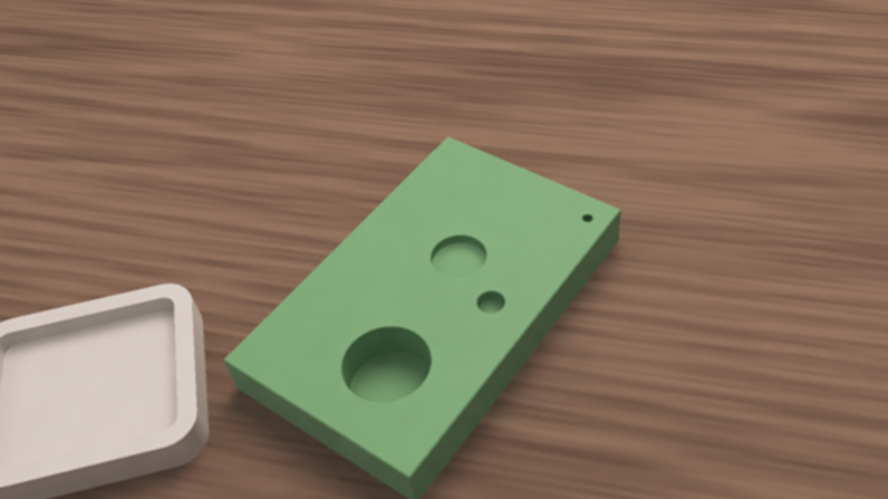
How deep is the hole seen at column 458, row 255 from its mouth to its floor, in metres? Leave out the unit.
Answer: 0.005
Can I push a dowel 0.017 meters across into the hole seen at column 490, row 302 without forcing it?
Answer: no
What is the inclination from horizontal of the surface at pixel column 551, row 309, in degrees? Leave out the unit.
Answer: 90
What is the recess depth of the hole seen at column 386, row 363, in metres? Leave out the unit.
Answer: 0.018
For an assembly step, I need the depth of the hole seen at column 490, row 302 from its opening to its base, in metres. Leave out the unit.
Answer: 0.006
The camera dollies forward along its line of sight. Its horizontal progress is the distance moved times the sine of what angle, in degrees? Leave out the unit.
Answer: 42
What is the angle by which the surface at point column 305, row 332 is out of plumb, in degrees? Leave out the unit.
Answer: 90
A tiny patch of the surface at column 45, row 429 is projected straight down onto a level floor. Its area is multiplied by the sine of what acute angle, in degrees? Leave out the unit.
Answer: 90
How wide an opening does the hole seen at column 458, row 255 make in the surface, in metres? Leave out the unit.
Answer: 0.024
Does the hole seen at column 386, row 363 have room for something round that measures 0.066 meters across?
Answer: no
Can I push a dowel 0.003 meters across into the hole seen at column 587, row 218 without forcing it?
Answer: yes
